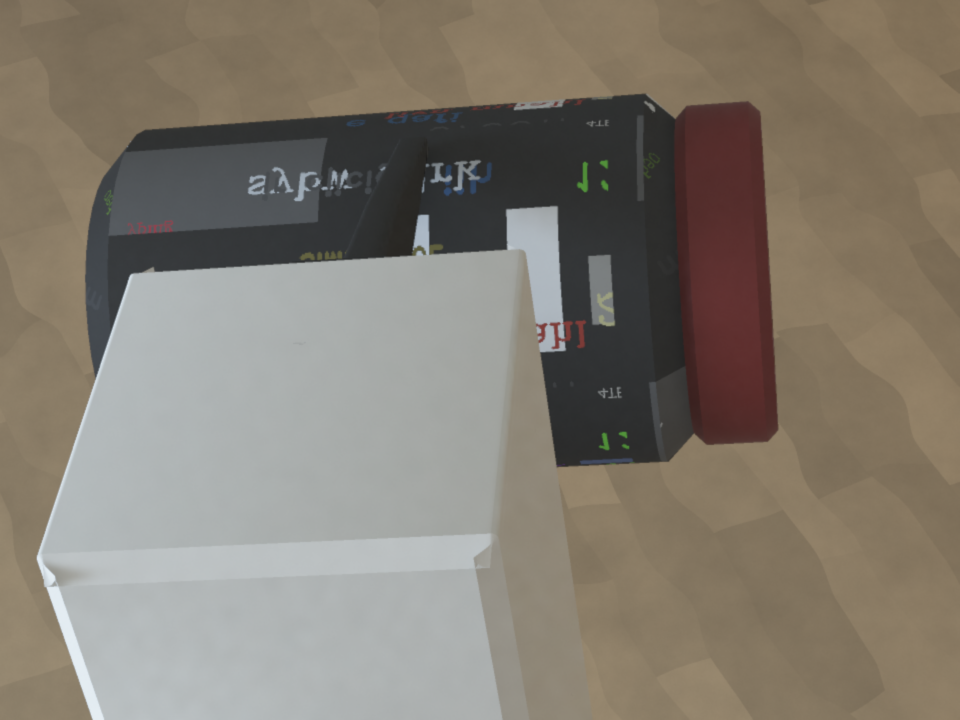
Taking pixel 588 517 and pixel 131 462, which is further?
pixel 588 517

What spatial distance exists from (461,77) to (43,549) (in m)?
1.895

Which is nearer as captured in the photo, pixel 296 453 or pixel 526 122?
pixel 296 453

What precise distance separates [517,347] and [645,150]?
0.102 m

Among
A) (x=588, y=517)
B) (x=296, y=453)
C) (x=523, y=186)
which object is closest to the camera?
(x=296, y=453)

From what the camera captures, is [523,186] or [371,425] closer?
[371,425]

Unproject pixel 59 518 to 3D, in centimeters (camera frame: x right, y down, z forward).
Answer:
(-5.1, 1.9, 26.3)

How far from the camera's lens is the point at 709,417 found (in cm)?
38.0

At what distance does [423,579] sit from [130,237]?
0.477 ft

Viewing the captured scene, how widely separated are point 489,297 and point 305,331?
2.4 cm

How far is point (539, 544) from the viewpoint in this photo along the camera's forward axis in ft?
0.958

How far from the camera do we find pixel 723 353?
37.0cm

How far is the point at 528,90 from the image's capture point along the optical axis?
2124 mm

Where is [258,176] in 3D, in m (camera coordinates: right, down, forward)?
(-0.039, -0.032, 0.382)

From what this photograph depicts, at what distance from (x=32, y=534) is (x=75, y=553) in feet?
5.130

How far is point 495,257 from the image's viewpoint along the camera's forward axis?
0.294 meters

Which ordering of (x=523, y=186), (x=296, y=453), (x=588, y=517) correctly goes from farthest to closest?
(x=588, y=517), (x=523, y=186), (x=296, y=453)

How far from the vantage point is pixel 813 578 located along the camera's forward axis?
1790 millimetres

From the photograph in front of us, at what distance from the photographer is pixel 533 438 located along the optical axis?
29.2 centimetres

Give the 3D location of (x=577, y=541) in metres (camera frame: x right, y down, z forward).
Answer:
(0.080, 0.149, 1.802)

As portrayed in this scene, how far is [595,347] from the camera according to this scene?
0.369 m

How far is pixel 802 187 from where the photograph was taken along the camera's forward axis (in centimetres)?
205.9

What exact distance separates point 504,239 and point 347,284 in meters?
0.079
